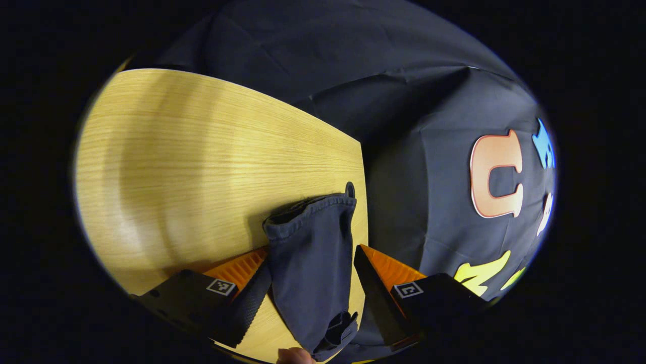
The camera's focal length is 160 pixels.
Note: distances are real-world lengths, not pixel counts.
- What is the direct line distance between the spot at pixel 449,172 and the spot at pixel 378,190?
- 0.210 metres.
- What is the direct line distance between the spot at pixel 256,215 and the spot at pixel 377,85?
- 0.489 metres.
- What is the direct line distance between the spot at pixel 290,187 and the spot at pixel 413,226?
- 0.367 metres.
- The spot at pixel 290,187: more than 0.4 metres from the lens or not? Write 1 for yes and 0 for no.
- 0
